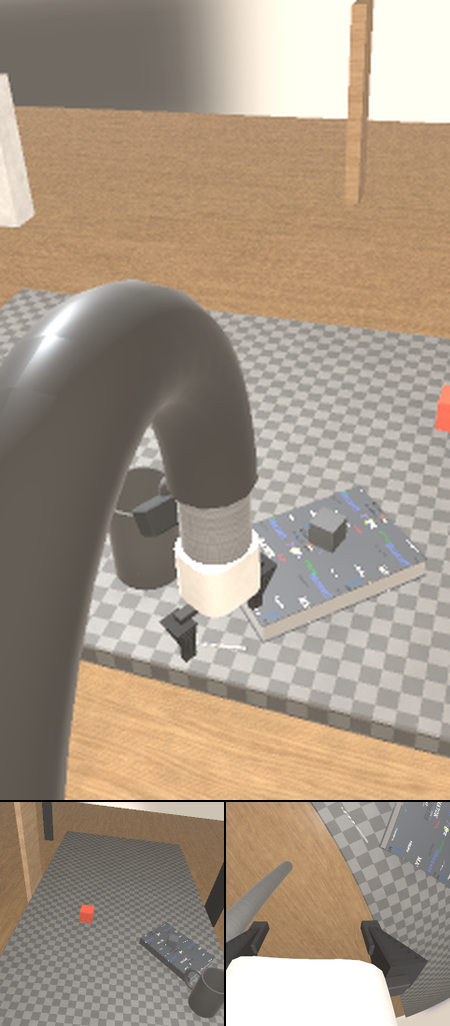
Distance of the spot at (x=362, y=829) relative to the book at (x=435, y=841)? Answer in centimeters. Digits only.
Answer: 10.3
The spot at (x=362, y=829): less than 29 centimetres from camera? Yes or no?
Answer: yes
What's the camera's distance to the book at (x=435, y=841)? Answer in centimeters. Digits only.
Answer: 14.8
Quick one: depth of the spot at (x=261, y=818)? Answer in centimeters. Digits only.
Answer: 74.5
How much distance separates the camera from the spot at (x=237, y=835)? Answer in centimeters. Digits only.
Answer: 77.8
